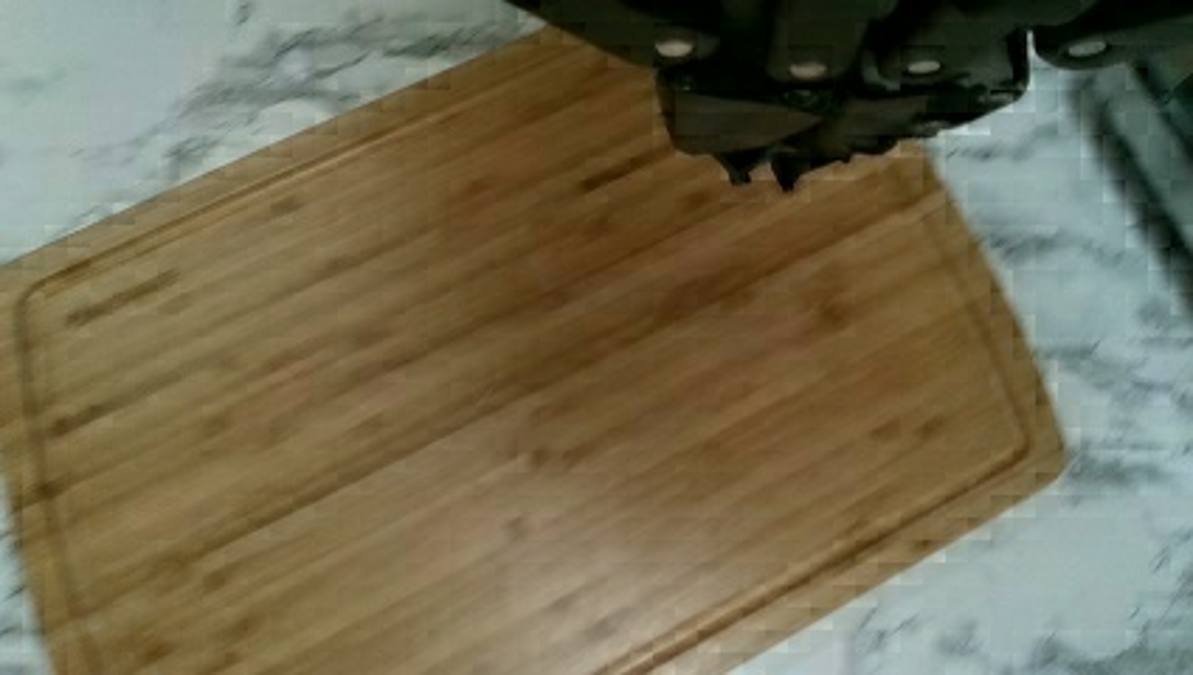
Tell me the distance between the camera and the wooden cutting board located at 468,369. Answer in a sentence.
From the viewpoint of this photo, the wooden cutting board located at 468,369 is 37.7cm away.
